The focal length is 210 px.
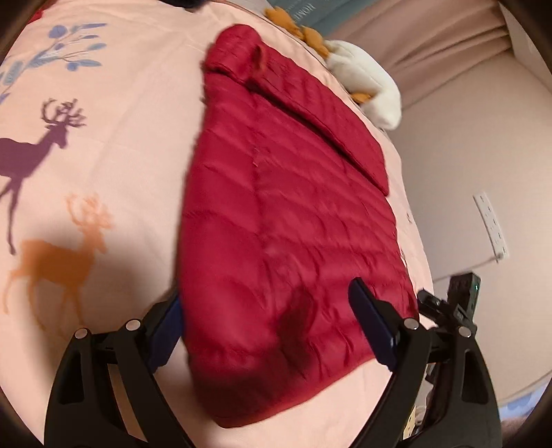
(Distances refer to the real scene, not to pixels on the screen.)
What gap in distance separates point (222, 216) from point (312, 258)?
0.235ft

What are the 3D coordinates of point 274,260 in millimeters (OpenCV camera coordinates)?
(1, 22, 129)

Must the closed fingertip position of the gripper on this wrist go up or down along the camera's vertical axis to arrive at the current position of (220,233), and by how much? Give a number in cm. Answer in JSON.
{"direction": "up", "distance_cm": 3.0}

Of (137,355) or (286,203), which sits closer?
(137,355)

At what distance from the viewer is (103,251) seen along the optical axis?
7.9 centimetres

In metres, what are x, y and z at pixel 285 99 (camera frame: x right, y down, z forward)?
(0.015, -0.155, 0.231)

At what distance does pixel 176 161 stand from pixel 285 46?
56.5cm

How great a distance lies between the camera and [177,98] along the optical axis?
15.8 centimetres

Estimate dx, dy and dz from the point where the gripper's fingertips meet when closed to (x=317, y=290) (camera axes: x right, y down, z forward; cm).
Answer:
(3.0, 1.0, 0.6)

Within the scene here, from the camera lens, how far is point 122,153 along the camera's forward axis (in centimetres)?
10.4

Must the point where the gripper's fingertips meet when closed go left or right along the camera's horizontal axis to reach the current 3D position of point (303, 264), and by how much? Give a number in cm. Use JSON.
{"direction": "right", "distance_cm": 2.1}

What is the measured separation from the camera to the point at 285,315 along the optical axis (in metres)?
0.116

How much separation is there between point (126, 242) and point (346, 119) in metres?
0.374

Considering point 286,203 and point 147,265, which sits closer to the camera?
point 147,265

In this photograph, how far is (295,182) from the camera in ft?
0.596

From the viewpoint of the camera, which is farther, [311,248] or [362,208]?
[362,208]

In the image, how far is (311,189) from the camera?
0.632 ft

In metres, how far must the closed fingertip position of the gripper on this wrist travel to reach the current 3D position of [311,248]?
0.040

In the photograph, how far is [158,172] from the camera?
0.385ft

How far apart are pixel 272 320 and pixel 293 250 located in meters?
0.050

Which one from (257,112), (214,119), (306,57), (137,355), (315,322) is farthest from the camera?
(306,57)

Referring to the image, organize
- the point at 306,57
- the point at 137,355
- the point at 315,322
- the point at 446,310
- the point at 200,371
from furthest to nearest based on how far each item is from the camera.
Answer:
the point at 306,57 → the point at 446,310 → the point at 315,322 → the point at 200,371 → the point at 137,355

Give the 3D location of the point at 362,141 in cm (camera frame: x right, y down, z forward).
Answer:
(16.9, -15.9, 35.9)

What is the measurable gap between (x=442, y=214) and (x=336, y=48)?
104.7 centimetres

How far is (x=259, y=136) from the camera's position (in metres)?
0.180

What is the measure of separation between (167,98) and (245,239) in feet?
0.487

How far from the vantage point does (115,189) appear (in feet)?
0.310
